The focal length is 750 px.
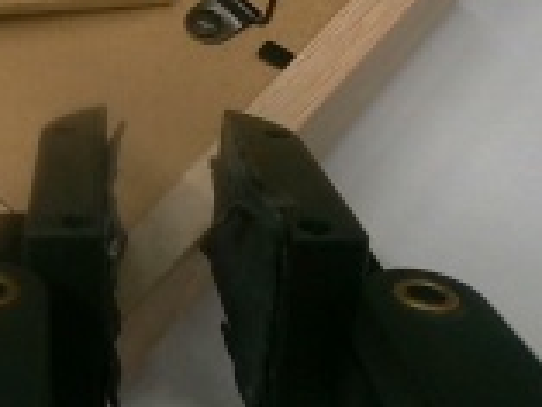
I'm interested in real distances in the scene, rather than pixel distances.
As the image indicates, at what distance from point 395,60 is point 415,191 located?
0.99 inches

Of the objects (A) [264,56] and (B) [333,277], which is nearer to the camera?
(B) [333,277]

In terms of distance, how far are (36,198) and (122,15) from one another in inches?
2.20

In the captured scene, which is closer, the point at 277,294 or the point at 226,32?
the point at 277,294

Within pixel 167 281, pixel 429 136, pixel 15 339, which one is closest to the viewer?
pixel 15 339

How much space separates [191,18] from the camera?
0.408 feet

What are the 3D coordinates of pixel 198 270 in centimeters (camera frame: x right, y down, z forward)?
(-1.0, 0.9, 10.6)

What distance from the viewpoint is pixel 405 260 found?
14.6 centimetres

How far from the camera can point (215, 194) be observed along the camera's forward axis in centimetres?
9.8

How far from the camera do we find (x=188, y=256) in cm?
9.7

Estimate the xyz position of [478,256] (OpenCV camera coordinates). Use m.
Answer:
(0.035, 0.009, 0.147)

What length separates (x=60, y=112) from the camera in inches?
4.30

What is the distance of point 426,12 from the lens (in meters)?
0.14

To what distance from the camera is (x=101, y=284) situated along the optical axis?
7.4cm

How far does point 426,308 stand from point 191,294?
55 millimetres

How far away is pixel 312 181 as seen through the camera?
0.09 m

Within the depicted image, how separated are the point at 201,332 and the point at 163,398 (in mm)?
13
